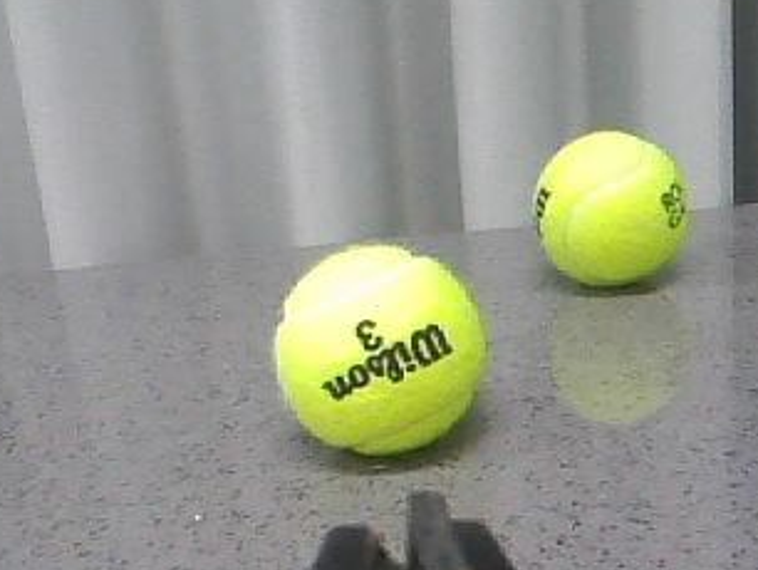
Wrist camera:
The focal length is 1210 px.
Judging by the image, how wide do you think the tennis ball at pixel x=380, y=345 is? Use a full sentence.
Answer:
The physical width of the tennis ball at pixel x=380, y=345 comes out to 0.07 m.
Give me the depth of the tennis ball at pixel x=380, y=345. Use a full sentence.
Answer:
Looking through the camera, the tennis ball at pixel x=380, y=345 is about 0.37 m away.
